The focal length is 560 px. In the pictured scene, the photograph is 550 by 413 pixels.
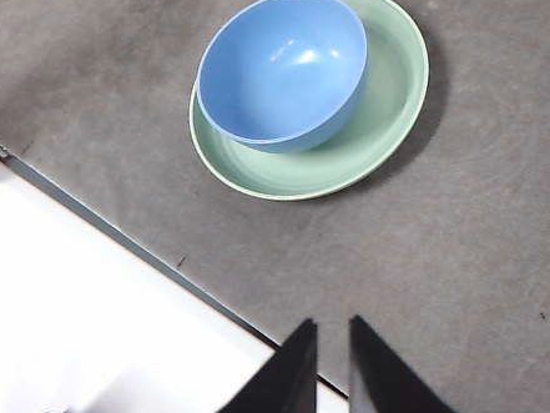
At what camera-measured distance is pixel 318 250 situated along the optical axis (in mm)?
412

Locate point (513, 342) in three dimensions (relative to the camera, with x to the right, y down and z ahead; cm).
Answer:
(14.8, 8.5, 33.9)

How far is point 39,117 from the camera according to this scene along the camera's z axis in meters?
0.574

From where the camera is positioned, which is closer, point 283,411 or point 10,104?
point 283,411

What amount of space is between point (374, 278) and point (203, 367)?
0.136 metres

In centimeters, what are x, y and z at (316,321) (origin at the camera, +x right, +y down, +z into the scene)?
(2.9, 8.0, 39.0)

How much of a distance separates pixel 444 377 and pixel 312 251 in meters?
0.127

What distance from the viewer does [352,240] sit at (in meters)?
0.404

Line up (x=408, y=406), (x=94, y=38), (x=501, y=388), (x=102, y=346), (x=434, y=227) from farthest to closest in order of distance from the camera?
(x=94, y=38) → (x=102, y=346) → (x=434, y=227) → (x=501, y=388) → (x=408, y=406)

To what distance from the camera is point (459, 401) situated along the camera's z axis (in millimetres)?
338

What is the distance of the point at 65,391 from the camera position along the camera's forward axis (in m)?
0.439

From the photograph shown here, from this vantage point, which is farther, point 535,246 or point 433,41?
point 433,41

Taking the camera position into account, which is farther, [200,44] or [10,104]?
[10,104]

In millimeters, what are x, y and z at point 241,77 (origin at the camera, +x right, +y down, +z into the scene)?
(-27, -105, 461)

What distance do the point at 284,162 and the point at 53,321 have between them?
223 millimetres

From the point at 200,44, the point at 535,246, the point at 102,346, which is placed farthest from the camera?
the point at 200,44

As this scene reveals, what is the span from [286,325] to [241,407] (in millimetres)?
317

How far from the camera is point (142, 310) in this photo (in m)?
0.444

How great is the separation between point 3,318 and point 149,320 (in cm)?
13.5

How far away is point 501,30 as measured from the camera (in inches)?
16.75

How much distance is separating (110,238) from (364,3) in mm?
289

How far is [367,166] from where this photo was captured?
0.409 meters

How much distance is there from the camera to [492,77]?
1.354ft
